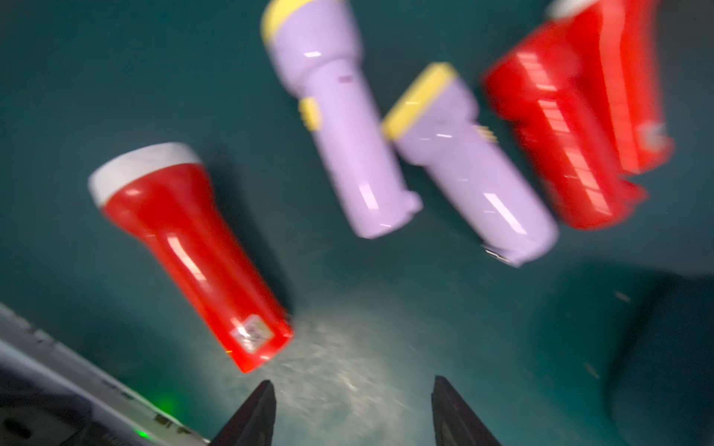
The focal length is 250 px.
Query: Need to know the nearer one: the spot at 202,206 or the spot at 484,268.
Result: the spot at 202,206
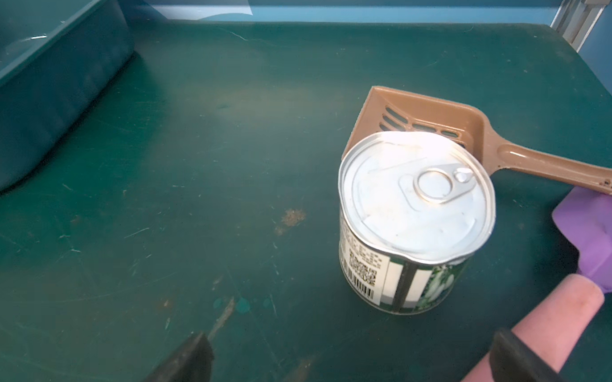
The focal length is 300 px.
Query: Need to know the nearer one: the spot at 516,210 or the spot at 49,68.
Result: the spot at 516,210
